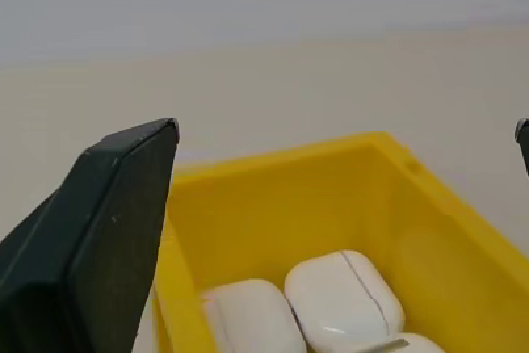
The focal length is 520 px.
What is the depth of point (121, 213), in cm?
7.1
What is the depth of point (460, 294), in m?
0.20
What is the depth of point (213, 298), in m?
0.23
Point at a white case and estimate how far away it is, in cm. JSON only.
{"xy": [347, 307], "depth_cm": 22.1}
